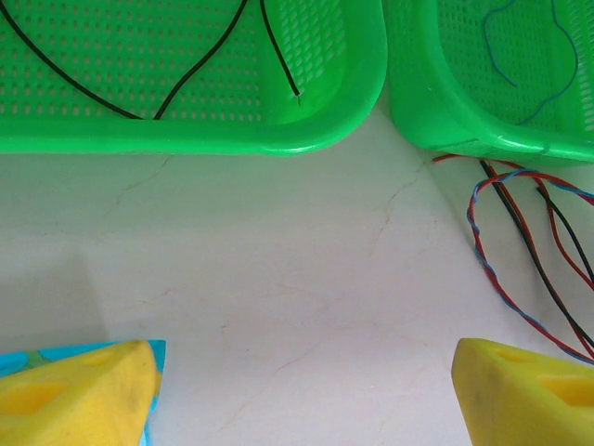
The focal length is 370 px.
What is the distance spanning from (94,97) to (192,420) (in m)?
0.209

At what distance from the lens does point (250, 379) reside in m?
0.233

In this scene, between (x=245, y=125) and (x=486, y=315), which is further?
(x=486, y=315)

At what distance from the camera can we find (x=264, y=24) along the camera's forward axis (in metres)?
0.277

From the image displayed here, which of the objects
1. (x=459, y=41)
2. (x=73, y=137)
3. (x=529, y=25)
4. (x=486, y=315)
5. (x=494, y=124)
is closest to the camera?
(x=73, y=137)

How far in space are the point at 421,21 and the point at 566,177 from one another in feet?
0.793

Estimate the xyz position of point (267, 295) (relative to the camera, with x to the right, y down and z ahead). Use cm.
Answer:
(-2.0, 4.9, 24.6)

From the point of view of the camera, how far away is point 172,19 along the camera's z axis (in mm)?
259

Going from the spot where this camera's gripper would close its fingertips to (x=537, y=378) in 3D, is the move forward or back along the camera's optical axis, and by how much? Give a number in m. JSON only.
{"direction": "back", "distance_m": 0.024}

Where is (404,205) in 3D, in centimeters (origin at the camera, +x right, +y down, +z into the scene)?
(8.4, -1.3, 28.9)

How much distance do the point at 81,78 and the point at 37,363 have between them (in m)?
0.174

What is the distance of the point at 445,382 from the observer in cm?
27.0

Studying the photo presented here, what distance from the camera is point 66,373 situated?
0.074m

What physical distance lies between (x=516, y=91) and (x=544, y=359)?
34.2 cm

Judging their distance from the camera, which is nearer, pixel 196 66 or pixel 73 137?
pixel 73 137

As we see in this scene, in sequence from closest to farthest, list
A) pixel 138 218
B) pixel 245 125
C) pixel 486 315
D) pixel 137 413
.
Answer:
pixel 137 413
pixel 245 125
pixel 138 218
pixel 486 315

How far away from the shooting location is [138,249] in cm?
22.9

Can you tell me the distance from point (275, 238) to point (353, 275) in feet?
0.207

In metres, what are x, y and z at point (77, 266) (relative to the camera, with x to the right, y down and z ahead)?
(-0.132, 0.026, 0.218)

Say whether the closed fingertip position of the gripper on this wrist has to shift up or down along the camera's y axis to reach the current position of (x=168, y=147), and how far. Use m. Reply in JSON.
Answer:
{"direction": "up", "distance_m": 0.066}

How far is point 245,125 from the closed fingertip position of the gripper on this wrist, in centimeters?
10.9

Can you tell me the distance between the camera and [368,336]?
10.24 inches

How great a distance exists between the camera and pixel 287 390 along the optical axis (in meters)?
0.238

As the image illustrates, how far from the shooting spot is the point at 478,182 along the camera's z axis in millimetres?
314

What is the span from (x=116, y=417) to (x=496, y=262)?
0.305m

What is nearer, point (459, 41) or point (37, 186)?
point (37, 186)

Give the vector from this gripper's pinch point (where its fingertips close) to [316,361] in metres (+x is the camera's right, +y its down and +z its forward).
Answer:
(0.012, 0.059, 0.153)
